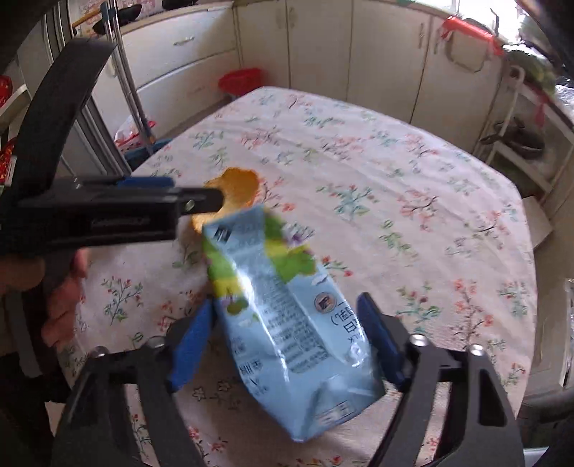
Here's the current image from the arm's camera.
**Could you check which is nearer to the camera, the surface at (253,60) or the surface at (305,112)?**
surface at (305,112)

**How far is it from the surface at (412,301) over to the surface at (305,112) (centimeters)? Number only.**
29

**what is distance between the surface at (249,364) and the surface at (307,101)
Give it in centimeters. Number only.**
37

